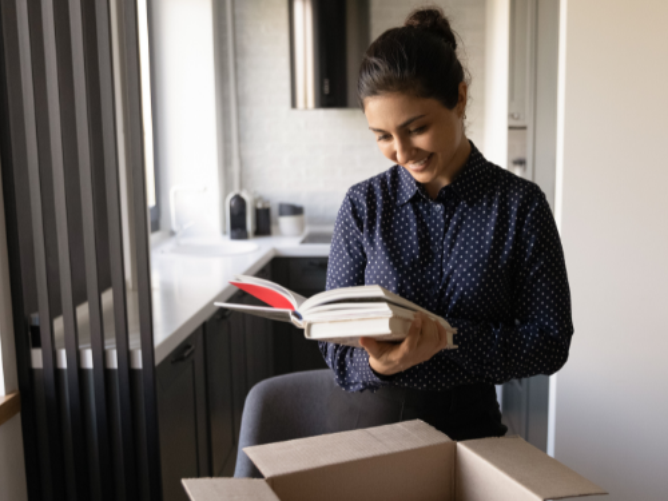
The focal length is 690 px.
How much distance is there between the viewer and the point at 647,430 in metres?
1.84

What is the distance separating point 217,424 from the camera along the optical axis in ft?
7.97

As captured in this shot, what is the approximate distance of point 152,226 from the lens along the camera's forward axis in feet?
12.4

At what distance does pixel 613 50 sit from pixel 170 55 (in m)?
2.63

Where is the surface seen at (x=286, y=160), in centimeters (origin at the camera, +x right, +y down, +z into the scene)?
(-28, -53, 407)

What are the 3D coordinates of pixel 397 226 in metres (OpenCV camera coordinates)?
(0.12, -0.05, 1.29)

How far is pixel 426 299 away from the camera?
4.15ft

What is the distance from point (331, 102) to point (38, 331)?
238 centimetres

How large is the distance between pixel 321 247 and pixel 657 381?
1.91m

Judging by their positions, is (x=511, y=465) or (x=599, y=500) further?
(x=599, y=500)

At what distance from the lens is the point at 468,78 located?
1.36 m

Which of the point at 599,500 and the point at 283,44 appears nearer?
the point at 599,500

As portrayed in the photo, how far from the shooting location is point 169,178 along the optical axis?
3873 mm

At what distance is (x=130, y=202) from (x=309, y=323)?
1700 mm

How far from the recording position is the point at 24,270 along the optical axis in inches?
64.6

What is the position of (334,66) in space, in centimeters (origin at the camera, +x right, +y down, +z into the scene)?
(1, -99, 369)

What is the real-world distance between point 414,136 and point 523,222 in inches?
10.1

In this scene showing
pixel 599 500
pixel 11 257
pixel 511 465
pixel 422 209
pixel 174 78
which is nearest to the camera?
pixel 511 465

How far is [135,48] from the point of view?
1.55 meters

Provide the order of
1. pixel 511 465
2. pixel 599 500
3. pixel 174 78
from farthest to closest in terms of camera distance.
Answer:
pixel 174 78 → pixel 599 500 → pixel 511 465

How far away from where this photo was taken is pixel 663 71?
1.70 m

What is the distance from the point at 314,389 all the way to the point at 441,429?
1.06 feet

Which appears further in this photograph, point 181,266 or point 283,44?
point 283,44
